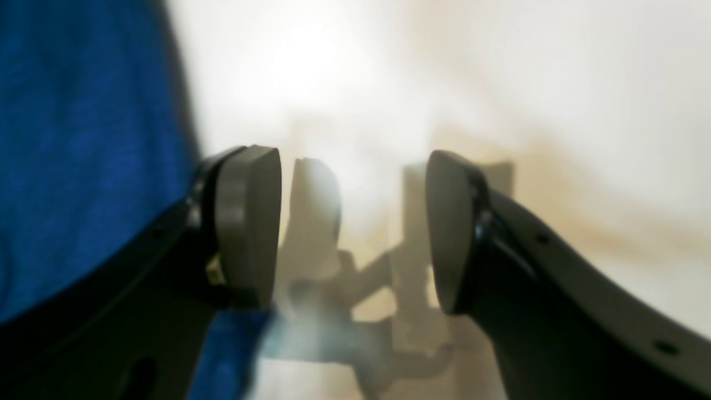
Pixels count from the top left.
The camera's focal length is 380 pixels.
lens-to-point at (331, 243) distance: 15.6 cm
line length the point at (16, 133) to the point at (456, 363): 21.2 cm
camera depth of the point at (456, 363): 16.5 cm
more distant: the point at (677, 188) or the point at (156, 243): the point at (677, 188)
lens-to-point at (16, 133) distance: 15.5 cm
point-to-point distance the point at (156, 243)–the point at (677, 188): 17.4 cm
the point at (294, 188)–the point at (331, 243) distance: 2.7 cm
